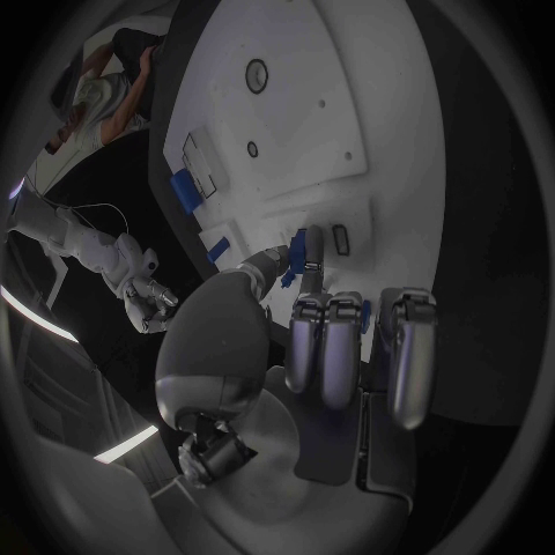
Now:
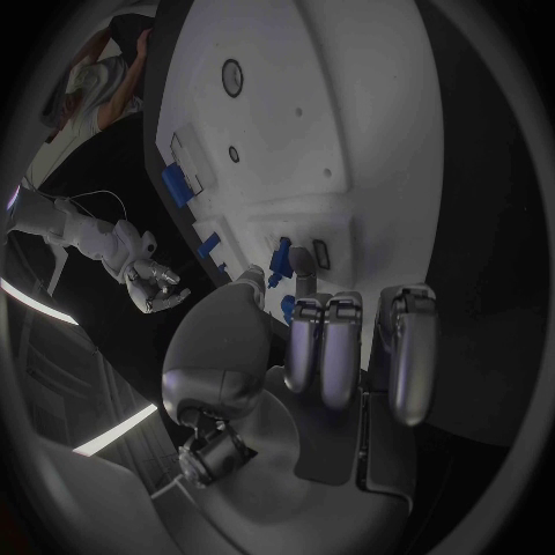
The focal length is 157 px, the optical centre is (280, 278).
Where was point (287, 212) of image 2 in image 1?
[304, 203]
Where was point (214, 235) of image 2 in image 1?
[223, 240]
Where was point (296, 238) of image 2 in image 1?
[315, 225]
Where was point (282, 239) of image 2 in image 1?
[300, 231]
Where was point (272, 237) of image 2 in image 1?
[288, 231]
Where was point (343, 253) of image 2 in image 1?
[363, 235]
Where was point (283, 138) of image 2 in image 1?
[306, 127]
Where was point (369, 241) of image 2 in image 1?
[386, 220]
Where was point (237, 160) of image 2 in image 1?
[256, 155]
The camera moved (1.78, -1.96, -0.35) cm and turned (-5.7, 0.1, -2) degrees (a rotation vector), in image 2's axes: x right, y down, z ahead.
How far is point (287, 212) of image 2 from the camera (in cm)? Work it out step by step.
Match in image 1: (304, 203)
Lens distortion: too large to triangulate
Depth: about 13.0 cm
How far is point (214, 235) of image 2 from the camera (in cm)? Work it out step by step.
Match in image 1: (223, 240)
Lens distortion: too large to triangulate
Depth: about 23.3 cm
